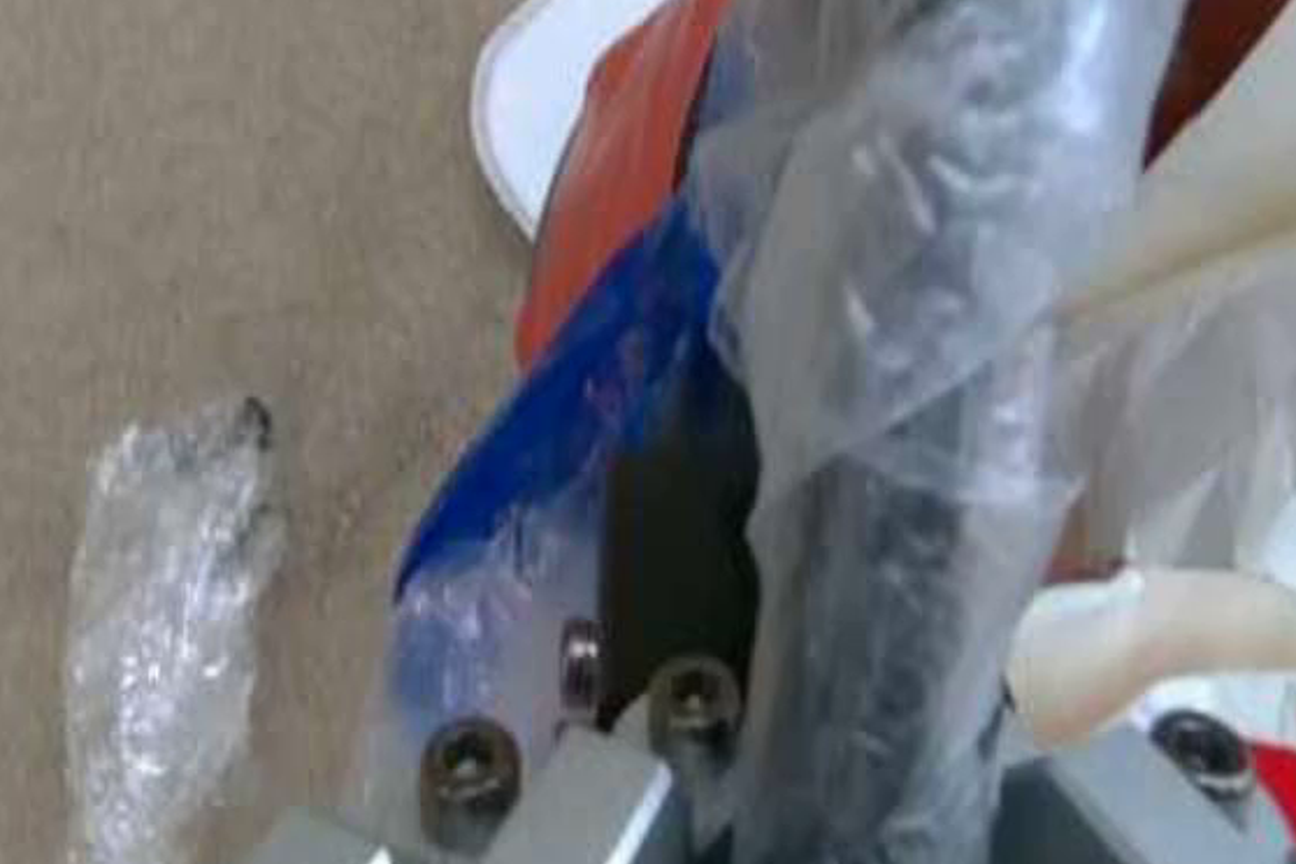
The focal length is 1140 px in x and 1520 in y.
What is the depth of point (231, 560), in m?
0.391
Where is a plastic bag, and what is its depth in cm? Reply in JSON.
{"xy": [182, 540], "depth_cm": 38.4}
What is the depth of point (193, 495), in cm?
39.1
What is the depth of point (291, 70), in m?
0.445
